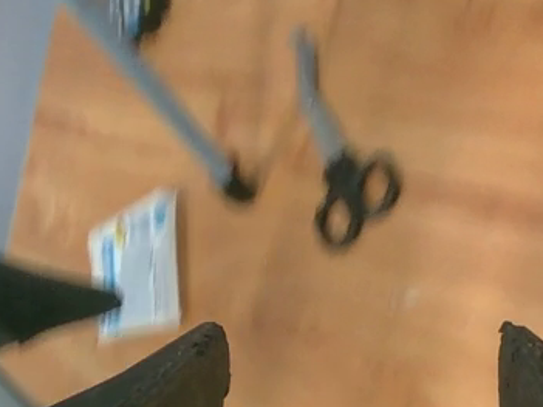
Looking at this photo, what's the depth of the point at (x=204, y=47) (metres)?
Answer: 0.513 metres
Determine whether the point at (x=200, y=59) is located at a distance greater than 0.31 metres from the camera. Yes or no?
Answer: Yes
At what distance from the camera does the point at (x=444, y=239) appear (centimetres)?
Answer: 32.3 centimetres
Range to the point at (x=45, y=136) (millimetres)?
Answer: 703 millimetres
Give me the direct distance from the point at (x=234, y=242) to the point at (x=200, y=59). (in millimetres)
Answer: 149 millimetres
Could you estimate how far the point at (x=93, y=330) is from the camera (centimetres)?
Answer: 57.9 centimetres
